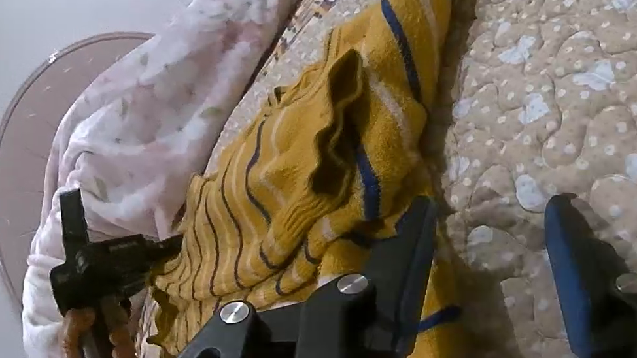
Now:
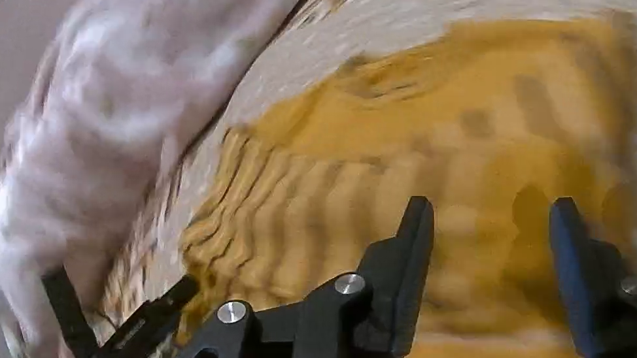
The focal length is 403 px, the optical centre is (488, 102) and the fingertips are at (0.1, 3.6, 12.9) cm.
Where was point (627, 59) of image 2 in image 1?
out of view
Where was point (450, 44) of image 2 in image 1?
[331, 46]
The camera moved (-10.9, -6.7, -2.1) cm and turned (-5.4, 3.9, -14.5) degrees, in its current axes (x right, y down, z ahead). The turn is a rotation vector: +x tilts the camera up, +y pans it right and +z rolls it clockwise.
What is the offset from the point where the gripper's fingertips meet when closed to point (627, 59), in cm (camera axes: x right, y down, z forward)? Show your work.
Match in image 1: out of view, so can't triangulate
Depth by eye ≈ 24.6 cm
Right of the camera ≈ 8.9 cm
Down from the camera ≈ -2.7 cm
Offset = (right, down, depth) − fingertips = (8.9, -2.7, 24.6) − (0.1, 3.6, 12.9) = (8.8, -6.3, 11.7) cm
Between the fingers? no
